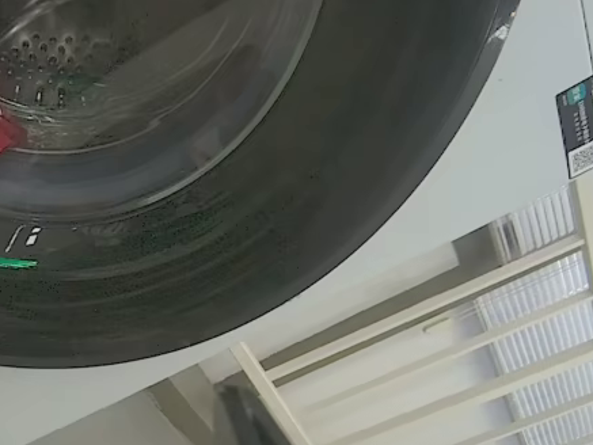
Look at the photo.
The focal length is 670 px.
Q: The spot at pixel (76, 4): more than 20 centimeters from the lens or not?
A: yes
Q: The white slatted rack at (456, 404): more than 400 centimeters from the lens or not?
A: no
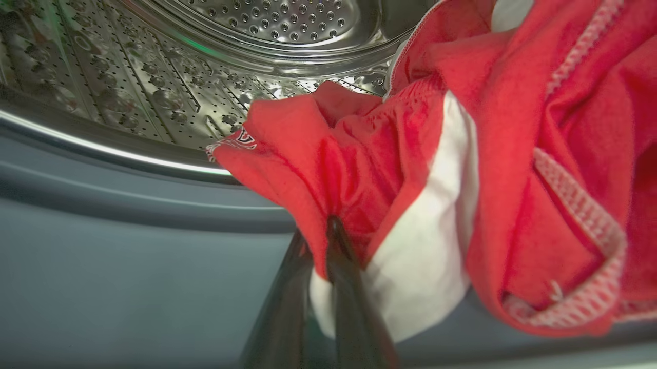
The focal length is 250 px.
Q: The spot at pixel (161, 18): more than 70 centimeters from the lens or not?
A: no
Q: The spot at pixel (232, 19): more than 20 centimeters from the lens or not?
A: yes
